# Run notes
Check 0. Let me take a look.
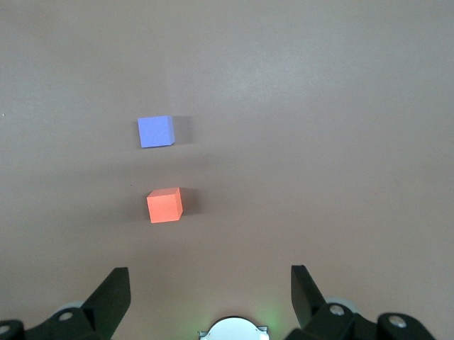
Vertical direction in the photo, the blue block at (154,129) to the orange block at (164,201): down.
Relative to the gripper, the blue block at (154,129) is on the left.
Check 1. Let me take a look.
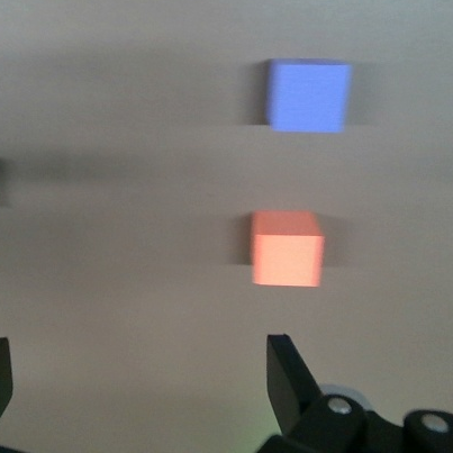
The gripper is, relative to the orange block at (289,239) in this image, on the left.
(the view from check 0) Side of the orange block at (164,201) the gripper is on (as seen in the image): right
